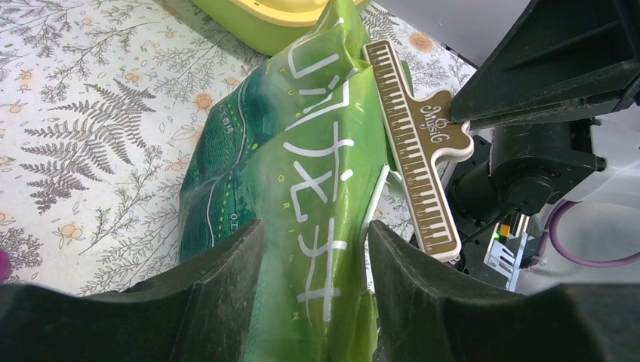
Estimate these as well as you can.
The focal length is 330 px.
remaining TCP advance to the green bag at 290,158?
About 3.8 centimetres

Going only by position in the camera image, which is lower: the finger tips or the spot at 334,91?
The finger tips

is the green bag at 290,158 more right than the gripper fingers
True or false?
False

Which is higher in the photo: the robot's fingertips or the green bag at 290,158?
The green bag at 290,158

